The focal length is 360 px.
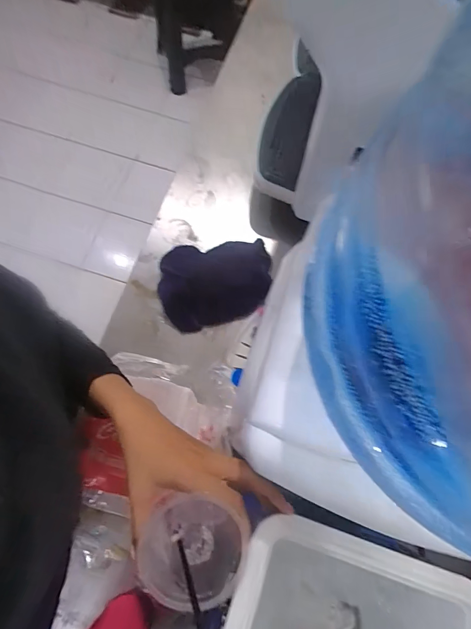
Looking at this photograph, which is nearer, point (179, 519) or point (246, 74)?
point (179, 519)

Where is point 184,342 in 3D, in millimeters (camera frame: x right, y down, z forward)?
(-91, 50, 631)

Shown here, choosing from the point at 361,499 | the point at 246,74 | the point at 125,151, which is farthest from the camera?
the point at 125,151

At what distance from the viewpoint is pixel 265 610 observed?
33.9 centimetres

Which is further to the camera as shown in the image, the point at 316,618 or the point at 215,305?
the point at 215,305

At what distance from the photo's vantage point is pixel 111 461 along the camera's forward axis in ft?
1.55

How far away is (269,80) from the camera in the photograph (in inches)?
35.23

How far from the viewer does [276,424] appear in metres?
0.27

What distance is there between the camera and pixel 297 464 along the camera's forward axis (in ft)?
0.88

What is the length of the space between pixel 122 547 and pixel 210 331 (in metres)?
0.35

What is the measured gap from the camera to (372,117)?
1.407ft

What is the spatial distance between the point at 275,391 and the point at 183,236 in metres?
0.47

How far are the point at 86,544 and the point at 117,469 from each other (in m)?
0.15

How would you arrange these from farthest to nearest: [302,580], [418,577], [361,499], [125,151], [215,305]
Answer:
[125,151] > [215,305] > [302,580] > [418,577] > [361,499]

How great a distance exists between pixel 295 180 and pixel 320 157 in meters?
0.07

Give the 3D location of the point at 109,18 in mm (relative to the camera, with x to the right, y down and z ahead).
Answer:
(-711, -1665, 2008)

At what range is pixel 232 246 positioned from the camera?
672 millimetres

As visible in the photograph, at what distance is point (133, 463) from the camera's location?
0.33 m

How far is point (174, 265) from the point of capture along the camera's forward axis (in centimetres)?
64.2

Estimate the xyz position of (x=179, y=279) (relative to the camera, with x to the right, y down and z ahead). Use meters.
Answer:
(-0.100, -0.064, 0.640)

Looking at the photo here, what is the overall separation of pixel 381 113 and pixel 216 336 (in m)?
0.40

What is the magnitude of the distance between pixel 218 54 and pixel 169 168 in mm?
540

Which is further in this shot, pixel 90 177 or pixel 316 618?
pixel 90 177
